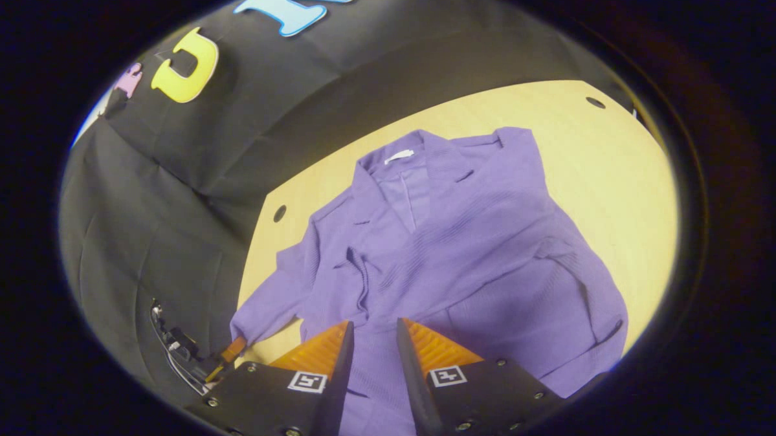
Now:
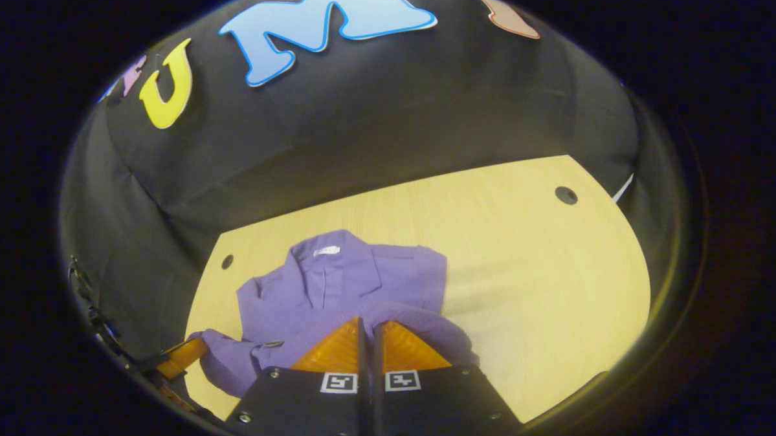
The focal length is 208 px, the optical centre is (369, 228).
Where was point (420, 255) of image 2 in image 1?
[507, 137]
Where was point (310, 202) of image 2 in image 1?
[363, 132]
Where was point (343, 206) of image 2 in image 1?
[401, 127]
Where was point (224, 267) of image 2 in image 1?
[276, 220]
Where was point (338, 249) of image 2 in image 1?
[411, 151]
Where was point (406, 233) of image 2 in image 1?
[477, 130]
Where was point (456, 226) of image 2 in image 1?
[519, 120]
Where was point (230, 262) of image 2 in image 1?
[282, 213]
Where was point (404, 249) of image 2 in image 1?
[483, 138]
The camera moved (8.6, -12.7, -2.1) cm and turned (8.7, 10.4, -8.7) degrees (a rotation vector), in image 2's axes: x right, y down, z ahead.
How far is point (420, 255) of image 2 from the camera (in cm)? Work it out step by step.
In image 1: (507, 137)
Lens distortion: too large to triangulate
Depth ~ 29.0 cm
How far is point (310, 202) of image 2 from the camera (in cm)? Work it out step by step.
In image 1: (363, 132)
Lens distortion: too large to triangulate
Depth ~ 52.1 cm
